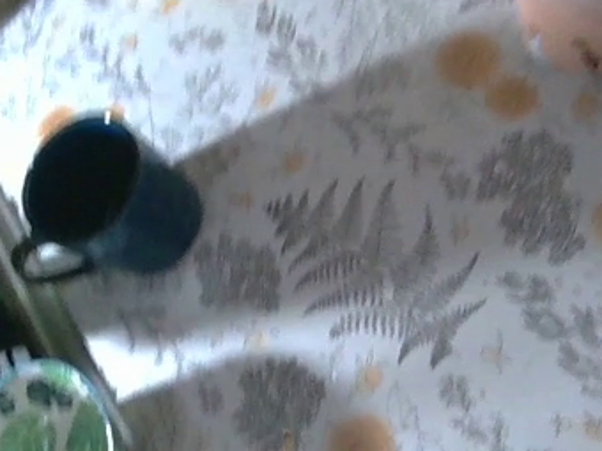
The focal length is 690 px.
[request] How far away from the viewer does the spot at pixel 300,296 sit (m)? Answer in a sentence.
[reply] In this image, the depth of the spot at pixel 300,296 is roughly 0.436 meters.
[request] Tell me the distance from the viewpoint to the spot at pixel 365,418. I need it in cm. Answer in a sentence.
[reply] In camera coordinates, the spot at pixel 365,418 has a depth of 39.6 centimeters.
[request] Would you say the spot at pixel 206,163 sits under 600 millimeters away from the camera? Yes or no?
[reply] Yes.
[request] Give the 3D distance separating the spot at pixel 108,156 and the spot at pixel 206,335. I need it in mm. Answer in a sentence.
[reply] Measured point to point, the spot at pixel 108,156 and the spot at pixel 206,335 are 136 millimeters apart.
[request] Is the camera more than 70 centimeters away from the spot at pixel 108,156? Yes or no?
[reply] No.
